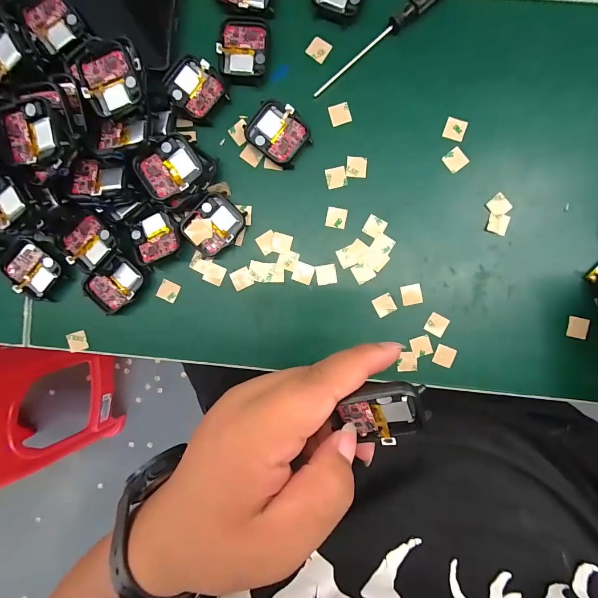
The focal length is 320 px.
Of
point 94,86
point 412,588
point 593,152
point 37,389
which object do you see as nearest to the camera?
point 412,588

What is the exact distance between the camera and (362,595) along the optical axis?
171mm

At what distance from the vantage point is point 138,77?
8.73 inches

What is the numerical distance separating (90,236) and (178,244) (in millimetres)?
66

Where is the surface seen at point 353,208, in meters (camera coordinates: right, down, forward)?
(0.043, -0.071, 0.251)

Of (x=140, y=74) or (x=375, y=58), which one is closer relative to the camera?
(x=140, y=74)

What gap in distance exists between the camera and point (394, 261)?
253mm

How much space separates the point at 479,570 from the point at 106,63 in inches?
15.37

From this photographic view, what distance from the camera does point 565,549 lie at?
0.186 m

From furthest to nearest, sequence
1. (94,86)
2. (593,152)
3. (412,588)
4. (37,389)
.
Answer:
(37,389), (593,152), (94,86), (412,588)

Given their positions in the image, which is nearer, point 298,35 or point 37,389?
point 298,35

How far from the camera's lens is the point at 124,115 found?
8.98 inches

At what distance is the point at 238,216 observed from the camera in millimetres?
247

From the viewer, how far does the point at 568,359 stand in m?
0.251

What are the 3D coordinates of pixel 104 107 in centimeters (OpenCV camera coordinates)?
(-13.6, -13.4, 22.6)

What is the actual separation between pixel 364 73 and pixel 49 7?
0.765 ft

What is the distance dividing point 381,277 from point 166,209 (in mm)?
171

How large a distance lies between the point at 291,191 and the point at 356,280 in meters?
0.087

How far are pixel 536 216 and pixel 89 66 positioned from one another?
1.119 ft

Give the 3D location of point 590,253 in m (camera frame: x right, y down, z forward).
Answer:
(0.224, -0.035, 0.247)

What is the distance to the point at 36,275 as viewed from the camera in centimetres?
25.4

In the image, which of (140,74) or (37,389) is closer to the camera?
(140,74)

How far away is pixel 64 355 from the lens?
72.7 centimetres
